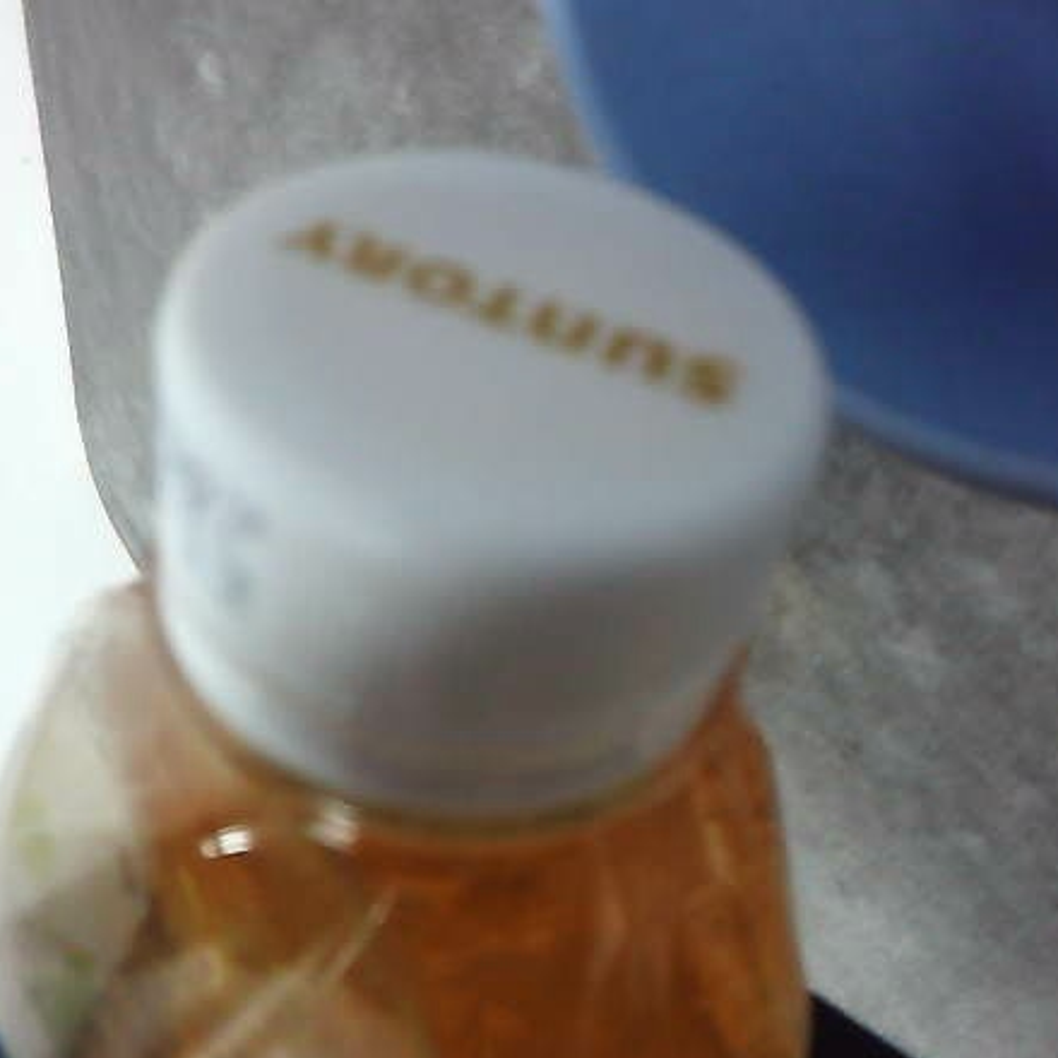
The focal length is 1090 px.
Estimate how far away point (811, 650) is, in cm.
24.0
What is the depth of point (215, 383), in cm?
18.5
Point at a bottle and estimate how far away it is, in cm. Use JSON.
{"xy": [450, 926], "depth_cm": 15.7}
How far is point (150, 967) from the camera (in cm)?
9.5
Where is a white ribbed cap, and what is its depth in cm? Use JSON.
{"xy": [494, 414], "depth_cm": 17.8}
